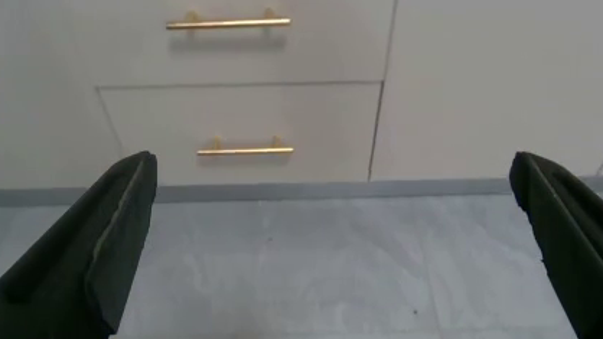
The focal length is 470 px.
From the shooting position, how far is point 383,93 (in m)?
0.760

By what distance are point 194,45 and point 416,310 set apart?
0.568 metres

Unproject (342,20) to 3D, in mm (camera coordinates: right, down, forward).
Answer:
(57, -209, 664)

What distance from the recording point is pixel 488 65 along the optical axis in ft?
2.354

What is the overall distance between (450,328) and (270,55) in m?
0.539

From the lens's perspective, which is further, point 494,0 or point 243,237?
point 243,237

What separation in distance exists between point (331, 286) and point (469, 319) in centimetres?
24.4

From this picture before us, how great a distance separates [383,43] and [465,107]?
0.191 meters

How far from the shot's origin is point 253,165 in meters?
0.877

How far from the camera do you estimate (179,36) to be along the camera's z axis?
0.667 meters

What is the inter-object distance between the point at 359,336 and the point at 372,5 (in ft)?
1.722

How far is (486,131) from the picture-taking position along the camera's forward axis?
2.715 ft

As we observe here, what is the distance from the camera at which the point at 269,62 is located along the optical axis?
71.1 centimetres

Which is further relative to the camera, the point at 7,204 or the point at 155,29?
the point at 7,204

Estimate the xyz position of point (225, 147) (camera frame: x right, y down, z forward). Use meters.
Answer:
(-0.136, -0.038, 0.839)

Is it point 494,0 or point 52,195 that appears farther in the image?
point 52,195

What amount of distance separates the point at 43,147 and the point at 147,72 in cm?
27.0

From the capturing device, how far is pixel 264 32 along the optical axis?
2.195ft

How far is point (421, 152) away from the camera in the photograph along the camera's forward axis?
85.8 centimetres

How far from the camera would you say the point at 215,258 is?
874 mm

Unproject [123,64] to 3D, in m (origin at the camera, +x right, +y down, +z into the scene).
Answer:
(-0.263, -0.155, 0.692)
